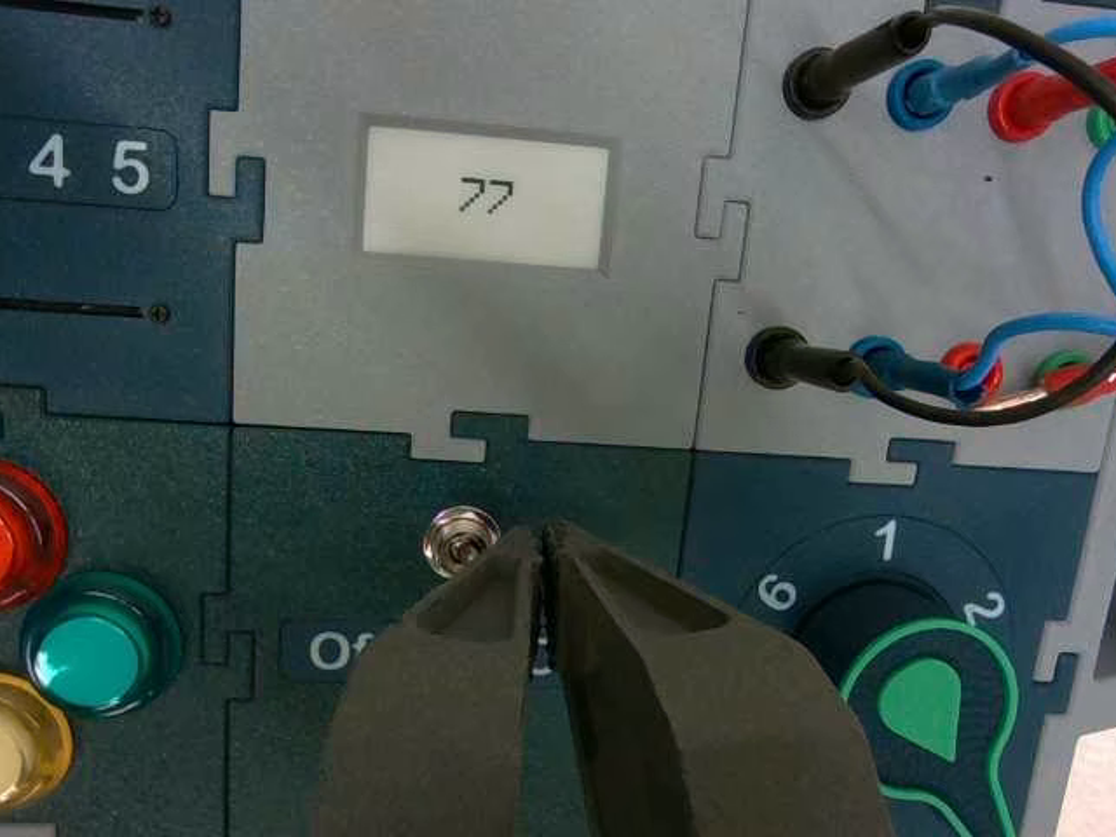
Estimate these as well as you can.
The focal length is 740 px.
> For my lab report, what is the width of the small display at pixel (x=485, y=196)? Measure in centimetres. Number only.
2.4
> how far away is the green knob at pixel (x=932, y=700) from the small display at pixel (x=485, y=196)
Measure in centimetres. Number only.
14.1
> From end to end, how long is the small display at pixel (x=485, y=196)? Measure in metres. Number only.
0.048
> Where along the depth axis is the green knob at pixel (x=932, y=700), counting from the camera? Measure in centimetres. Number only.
15.5
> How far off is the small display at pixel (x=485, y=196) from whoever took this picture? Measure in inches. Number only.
5.9
